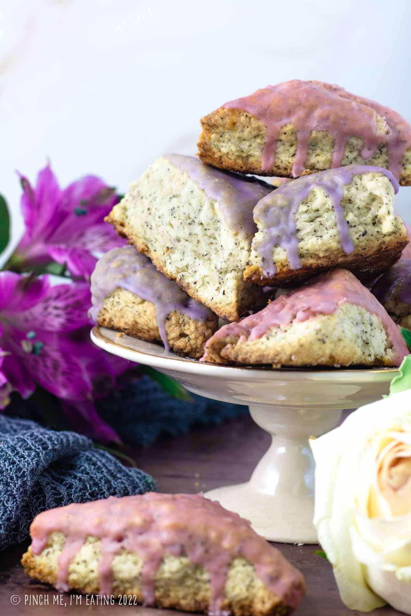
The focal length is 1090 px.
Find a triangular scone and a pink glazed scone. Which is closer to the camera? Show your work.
Triangular scone: pixel (196, 229), depth ≈ 56.0 cm
Pink glazed scone: pixel (314, 329), depth ≈ 48.4 cm
Depths: 48.4 < 56.0
Closer: pink glazed scone
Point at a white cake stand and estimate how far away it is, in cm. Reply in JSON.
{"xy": [273, 413], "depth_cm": 57.4}
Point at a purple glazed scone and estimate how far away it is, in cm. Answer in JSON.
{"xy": [327, 227], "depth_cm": 51.6}
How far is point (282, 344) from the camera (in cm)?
48.6
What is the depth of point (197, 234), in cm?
56.0
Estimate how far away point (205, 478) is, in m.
0.641
